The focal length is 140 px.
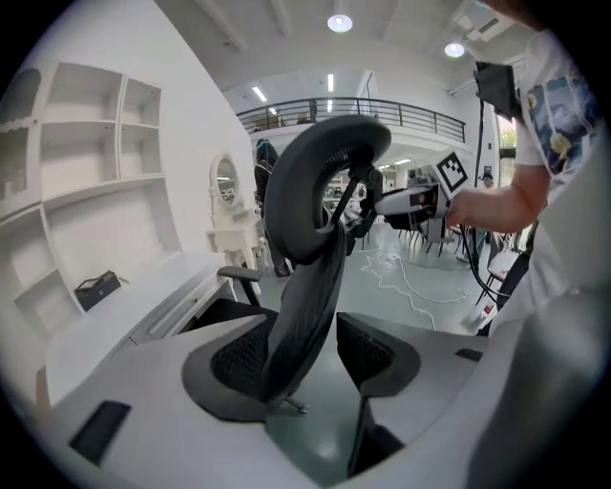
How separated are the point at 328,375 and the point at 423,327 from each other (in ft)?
2.961

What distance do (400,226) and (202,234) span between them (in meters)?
1.534

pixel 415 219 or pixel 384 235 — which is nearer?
pixel 415 219

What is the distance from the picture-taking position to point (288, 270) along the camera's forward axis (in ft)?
6.214

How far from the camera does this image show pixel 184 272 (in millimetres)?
585

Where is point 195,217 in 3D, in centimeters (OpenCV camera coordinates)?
(-99.6, -23.8, 113.4)

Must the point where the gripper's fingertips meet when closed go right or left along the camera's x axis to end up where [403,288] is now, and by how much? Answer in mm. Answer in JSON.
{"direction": "right", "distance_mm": 1126}

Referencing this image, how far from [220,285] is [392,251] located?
2.527m

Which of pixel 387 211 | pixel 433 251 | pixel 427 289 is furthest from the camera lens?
pixel 433 251

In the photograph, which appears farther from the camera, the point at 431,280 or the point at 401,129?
the point at 401,129

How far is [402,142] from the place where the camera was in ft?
9.931

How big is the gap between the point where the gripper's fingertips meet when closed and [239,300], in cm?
163.0

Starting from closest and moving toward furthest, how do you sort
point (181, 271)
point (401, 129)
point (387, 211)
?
1. point (387, 211)
2. point (181, 271)
3. point (401, 129)

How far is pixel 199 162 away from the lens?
3.618ft

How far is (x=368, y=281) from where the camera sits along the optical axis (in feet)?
5.288

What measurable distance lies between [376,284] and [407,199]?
1.613 meters

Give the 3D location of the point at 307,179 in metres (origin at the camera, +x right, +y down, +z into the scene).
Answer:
(0.004, -0.053, 0.112)

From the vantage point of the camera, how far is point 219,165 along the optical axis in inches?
54.01

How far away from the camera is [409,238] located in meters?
2.701

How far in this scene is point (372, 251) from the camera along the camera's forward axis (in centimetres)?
230.1

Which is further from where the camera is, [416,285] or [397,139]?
[397,139]

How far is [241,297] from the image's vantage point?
149.7 centimetres

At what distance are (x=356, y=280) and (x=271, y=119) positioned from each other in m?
4.981

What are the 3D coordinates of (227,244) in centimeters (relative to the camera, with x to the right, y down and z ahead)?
(-76.4, 2.0, 135.5)

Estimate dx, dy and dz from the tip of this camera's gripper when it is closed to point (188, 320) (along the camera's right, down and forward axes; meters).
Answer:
(-0.500, 0.279, 0.365)

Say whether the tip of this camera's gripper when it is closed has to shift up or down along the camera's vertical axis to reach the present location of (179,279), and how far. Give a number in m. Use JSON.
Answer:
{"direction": "down", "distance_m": 0.113}

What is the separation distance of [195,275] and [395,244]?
117.05 inches
